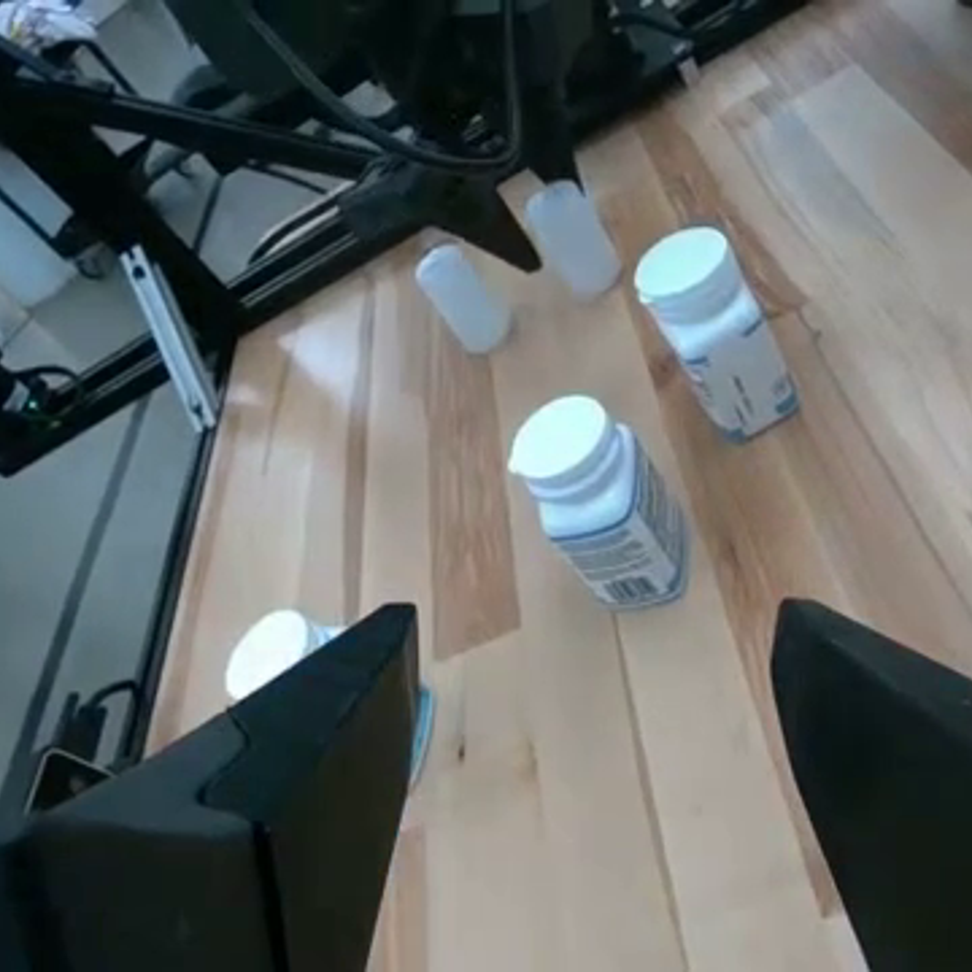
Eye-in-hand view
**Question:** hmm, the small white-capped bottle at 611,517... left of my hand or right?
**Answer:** right

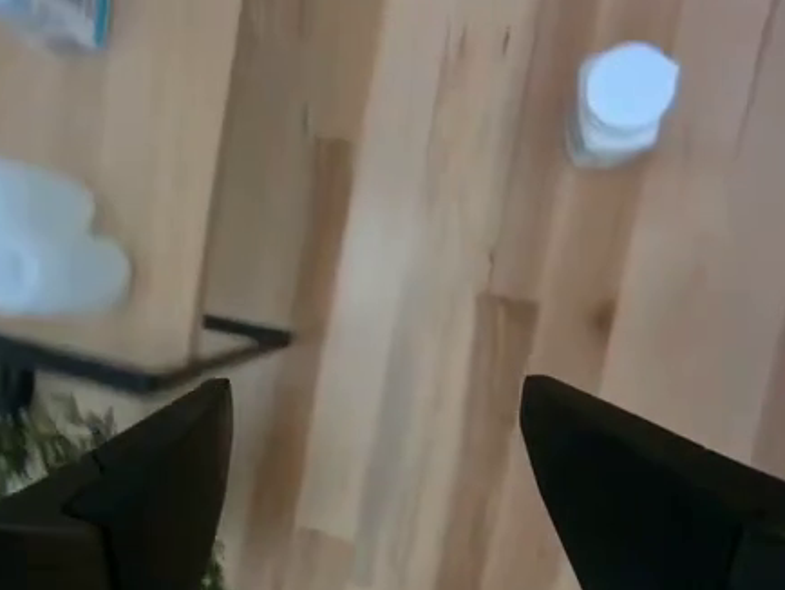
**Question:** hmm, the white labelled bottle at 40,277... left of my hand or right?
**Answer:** left

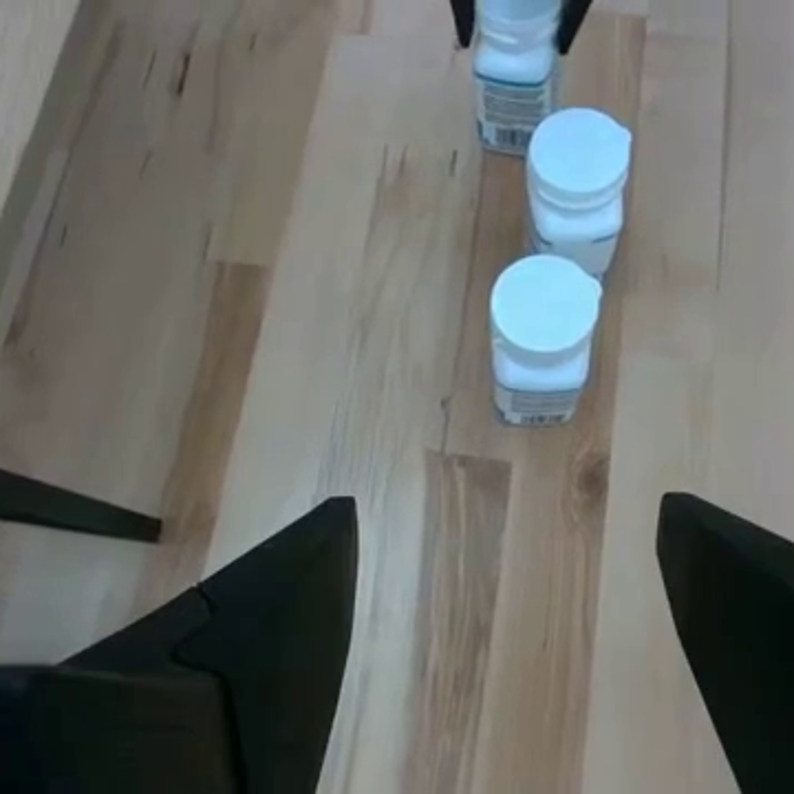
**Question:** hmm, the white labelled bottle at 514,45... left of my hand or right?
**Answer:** right

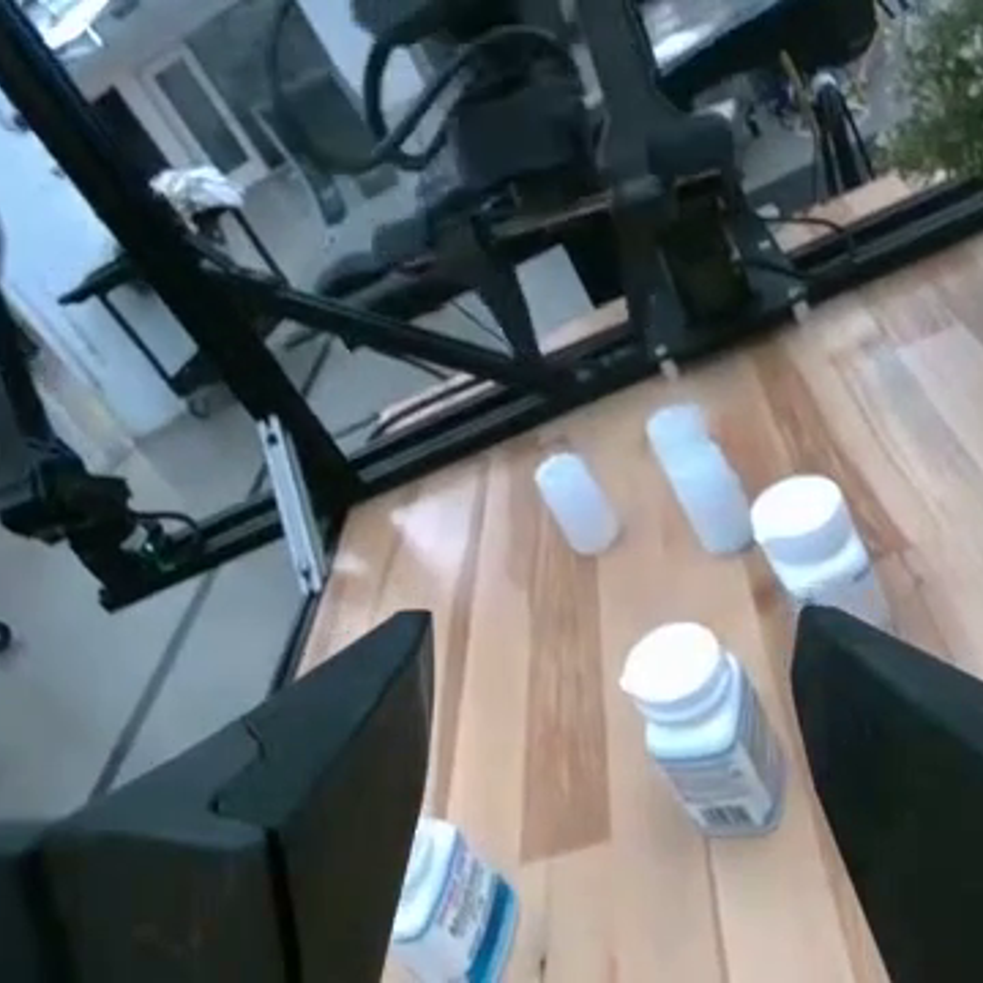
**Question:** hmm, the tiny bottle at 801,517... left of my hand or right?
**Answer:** right

